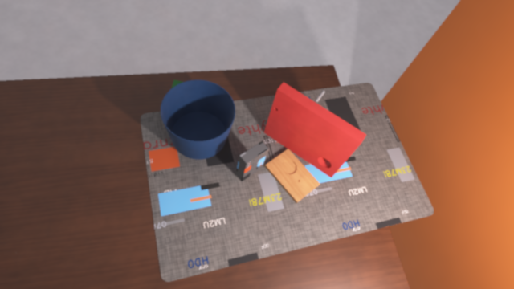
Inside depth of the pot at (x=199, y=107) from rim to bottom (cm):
12
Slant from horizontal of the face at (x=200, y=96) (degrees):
83
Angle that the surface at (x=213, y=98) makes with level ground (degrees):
83
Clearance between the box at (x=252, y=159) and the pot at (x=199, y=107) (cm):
6
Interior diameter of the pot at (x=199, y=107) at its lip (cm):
17
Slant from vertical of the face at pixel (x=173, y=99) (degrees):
6
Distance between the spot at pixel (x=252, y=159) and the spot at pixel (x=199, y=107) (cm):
25
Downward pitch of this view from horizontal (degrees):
61
